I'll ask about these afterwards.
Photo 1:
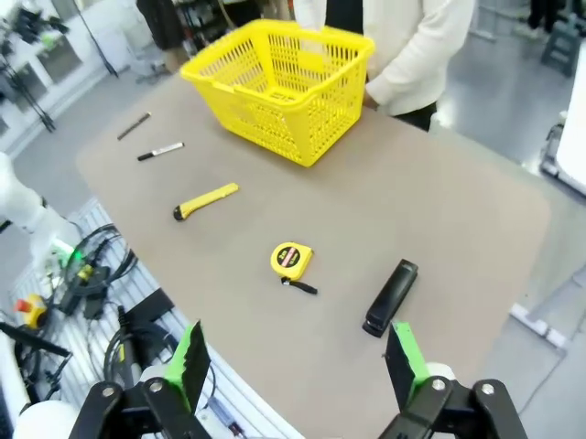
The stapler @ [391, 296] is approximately 0.036 metres in width.
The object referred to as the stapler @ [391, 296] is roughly 0.121 metres long.
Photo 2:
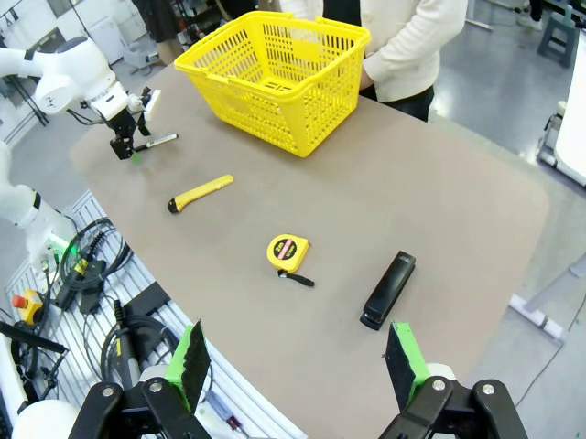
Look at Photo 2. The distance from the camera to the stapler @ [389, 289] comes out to 0.443 metres.
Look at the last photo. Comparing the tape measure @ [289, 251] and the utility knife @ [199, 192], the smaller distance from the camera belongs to the tape measure.
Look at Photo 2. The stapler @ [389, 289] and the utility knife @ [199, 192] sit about 0.411 metres from each other.
